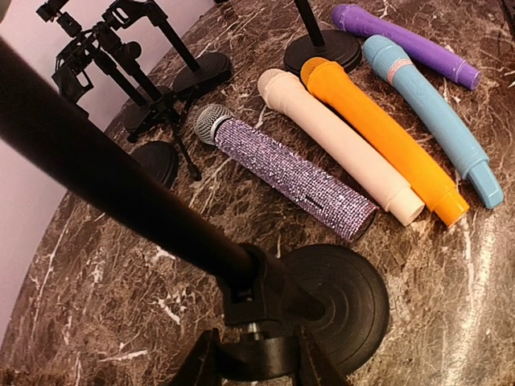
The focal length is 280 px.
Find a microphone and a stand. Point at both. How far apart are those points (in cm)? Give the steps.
Microphone: at (339, 207), depth ≈ 20.3 cm
Stand: at (336, 46), depth ≈ 32.1 cm
Offset in the image plane ≈ 21.3 cm
Depth offset = 32.1 - 20.3 = 11.8 cm
Total distance = √(offset in the image plane² + depth offset²) = √(21.3² + 11.8²) = 24.4 cm
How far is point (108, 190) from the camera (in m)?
0.046
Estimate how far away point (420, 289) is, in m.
0.177
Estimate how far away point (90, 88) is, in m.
0.275
